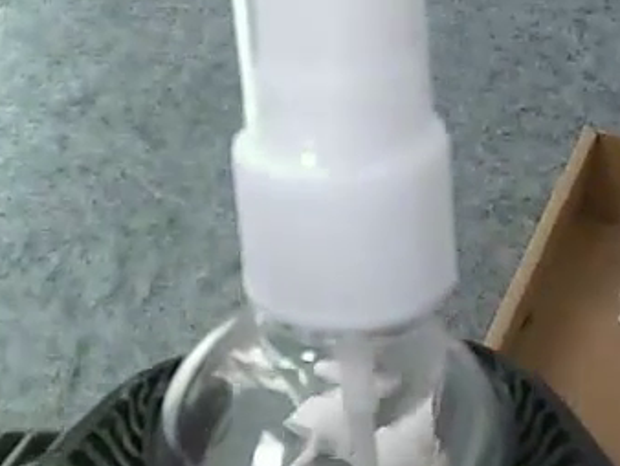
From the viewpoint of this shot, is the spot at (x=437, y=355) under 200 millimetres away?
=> Yes
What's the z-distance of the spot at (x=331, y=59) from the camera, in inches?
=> Around 3.4 inches.
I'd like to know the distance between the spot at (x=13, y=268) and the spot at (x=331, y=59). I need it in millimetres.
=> About 313 millimetres.
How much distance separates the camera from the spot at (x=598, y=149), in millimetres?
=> The depth is 344 millimetres.
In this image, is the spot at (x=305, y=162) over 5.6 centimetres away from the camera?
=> Yes
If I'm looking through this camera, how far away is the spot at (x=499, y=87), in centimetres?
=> Maybe 43.1 centimetres.
